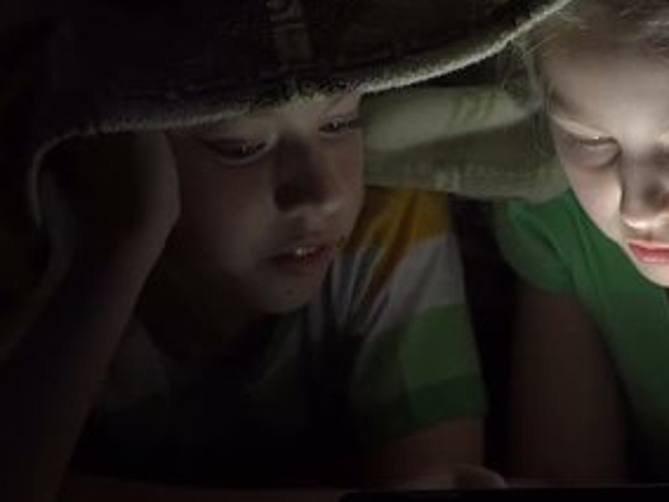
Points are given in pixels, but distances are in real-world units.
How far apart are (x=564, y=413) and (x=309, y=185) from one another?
254mm

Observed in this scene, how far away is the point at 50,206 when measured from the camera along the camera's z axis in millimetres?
1164

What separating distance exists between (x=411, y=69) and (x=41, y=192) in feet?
0.79

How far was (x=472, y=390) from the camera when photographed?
4.09 ft

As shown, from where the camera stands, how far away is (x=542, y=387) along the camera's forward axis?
50.3 inches

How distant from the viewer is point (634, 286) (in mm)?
1259

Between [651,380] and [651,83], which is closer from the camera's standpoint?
[651,83]

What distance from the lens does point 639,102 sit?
3.50ft

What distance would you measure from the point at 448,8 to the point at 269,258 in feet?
0.68

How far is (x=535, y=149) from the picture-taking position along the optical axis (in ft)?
4.15

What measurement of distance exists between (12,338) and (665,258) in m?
0.40

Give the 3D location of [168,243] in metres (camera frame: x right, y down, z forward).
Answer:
(-0.11, 0.00, 1.23)

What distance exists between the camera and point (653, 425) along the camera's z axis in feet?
4.20

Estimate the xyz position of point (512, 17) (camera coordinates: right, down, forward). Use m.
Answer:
(0.10, -0.13, 1.07)

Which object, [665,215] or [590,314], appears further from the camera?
[590,314]

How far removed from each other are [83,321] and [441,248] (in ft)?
0.84

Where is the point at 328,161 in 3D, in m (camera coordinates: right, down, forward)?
(0.00, -0.06, 1.17)

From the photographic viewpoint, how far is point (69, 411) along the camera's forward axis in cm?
115

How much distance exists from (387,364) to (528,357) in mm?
106

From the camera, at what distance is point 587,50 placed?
1.09 metres

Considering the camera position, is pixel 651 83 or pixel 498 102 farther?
pixel 498 102
